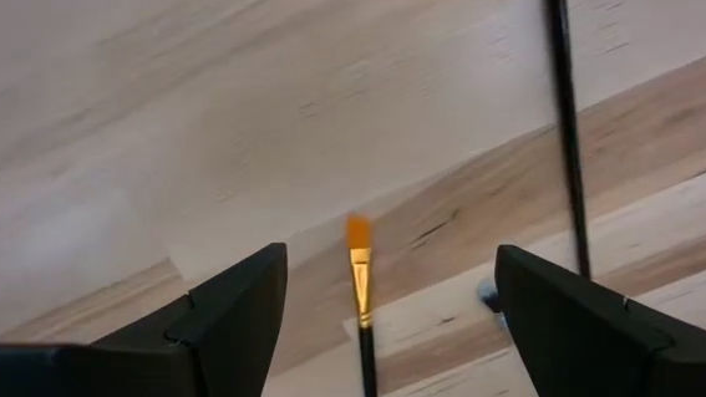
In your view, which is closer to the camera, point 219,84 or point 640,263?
point 219,84

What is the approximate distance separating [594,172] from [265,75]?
0.127 meters

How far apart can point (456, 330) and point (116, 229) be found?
5.60 inches

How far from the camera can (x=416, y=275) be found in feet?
0.536

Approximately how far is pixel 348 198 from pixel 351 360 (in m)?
0.075

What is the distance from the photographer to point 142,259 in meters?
0.154

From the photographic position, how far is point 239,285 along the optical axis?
0.256 feet

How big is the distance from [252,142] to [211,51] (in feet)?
0.106

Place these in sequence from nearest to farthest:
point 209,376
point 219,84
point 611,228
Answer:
point 209,376, point 219,84, point 611,228

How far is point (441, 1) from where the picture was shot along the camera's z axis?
0.130 m

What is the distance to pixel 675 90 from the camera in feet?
0.472

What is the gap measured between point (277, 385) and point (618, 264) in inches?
6.09

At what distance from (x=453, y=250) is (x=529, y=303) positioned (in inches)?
3.00

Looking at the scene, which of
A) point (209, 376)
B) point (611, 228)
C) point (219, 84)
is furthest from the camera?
point (611, 228)

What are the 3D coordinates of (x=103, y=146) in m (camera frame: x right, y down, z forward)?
(-0.087, -0.018, 0.139)

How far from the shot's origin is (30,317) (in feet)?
0.523

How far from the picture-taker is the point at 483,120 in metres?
0.144

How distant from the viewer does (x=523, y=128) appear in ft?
0.478

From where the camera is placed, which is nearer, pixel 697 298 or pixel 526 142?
pixel 526 142

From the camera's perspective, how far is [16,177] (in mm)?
141

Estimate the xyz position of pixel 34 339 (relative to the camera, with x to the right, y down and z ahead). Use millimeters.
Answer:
(-130, 57, 163)

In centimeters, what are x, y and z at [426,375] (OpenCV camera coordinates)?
(3.3, 7.9, 18.1)
